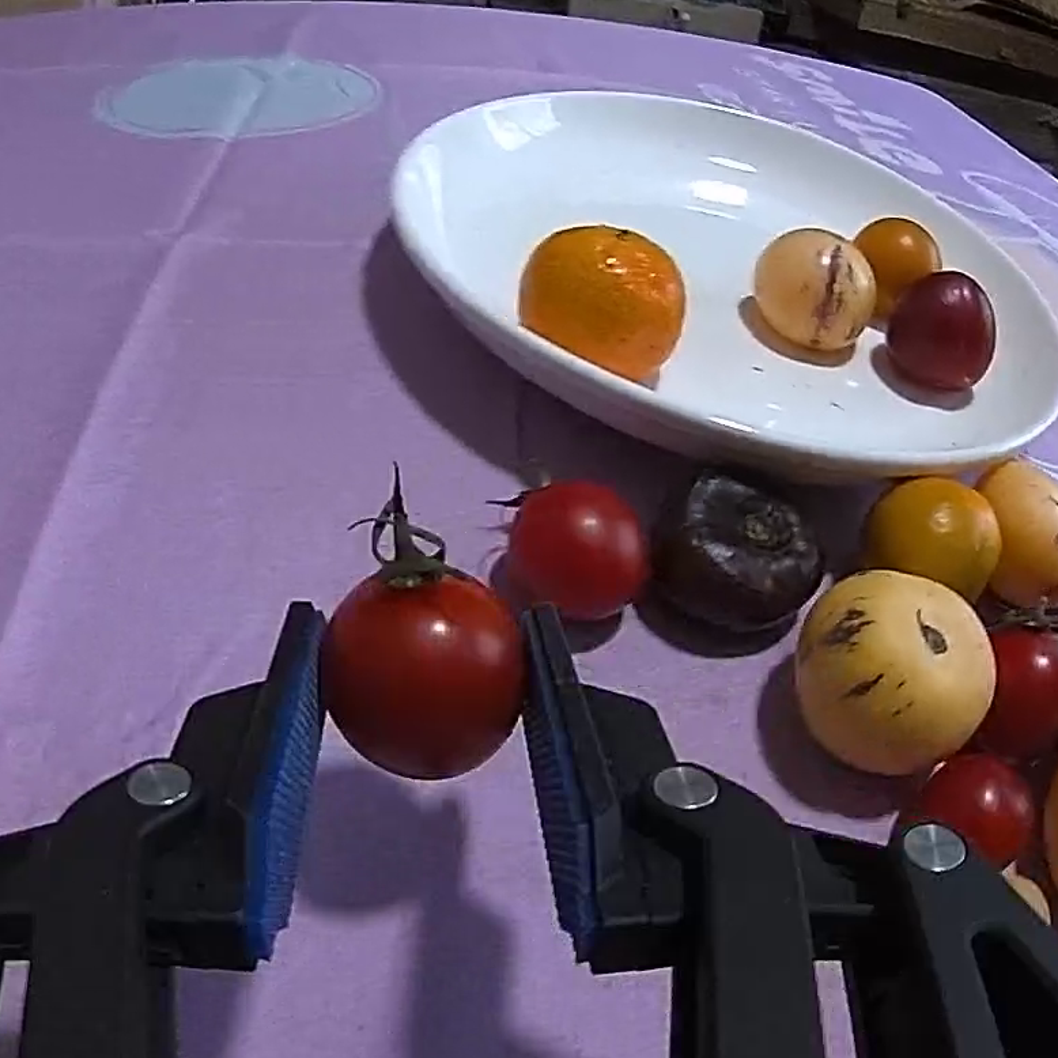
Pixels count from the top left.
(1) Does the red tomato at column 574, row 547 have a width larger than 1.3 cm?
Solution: Yes.
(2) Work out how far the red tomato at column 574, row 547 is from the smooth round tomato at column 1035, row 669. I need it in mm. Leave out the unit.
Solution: 112
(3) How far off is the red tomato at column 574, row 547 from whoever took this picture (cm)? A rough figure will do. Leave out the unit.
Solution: 17
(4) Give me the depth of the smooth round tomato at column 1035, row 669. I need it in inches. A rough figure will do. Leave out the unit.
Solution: 6
